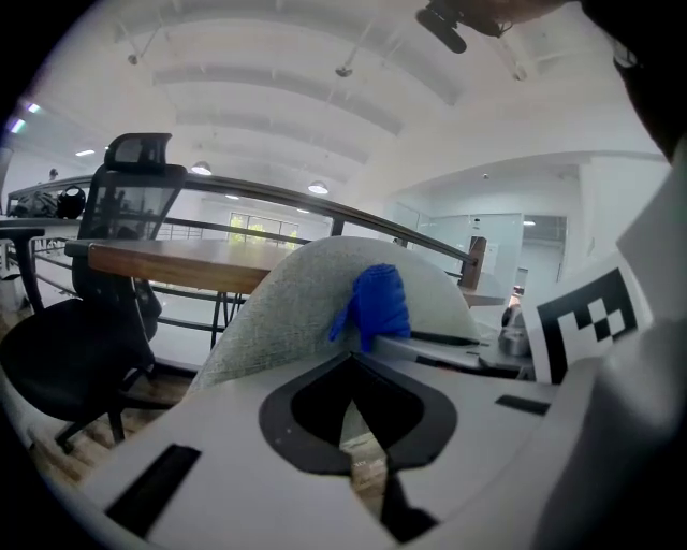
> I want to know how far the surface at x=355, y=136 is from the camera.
Approx. 313.5 cm.
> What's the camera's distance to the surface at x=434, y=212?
Approx. 401.6 cm.
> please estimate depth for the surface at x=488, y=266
Approx. 268.2 cm.
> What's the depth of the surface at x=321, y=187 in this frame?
Approx. 363.3 cm.
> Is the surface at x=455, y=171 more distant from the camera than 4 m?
No.
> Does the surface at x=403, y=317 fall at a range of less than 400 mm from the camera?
Yes.
